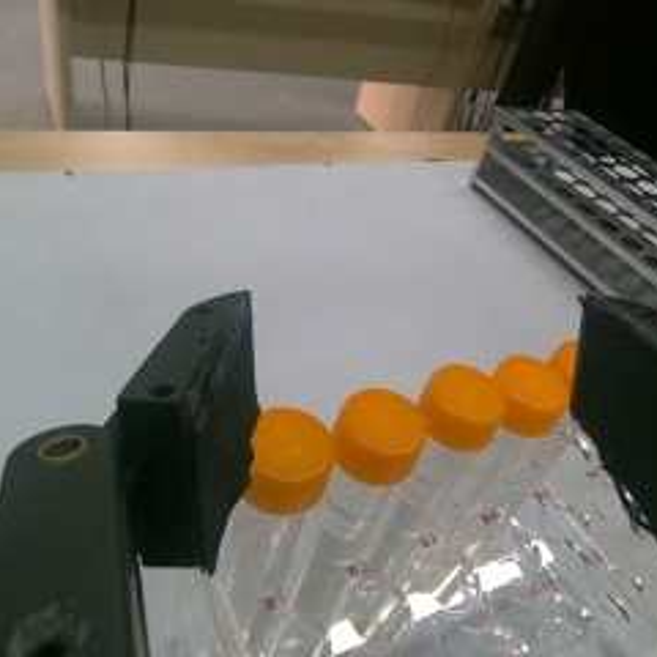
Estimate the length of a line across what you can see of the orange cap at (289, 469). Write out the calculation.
Physical size ≈ 2.1 cm
Edge pixels: (284, 512), (297, 412)
Size in the image = √((297 - 284)² + (512 - 412)²) = 101 px
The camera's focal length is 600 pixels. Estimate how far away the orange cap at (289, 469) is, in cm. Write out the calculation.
Distance = focal length × physical size / size in the image = 600 × 2.1 / 101 = 12.5 cm
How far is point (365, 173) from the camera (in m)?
0.506
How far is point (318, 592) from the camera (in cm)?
16.4
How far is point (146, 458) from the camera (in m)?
0.072
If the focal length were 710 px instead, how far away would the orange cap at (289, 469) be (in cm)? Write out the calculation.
Distance = focal length × physical size / size in the image = 710 × 2.1 / 101 = 14.8 cm
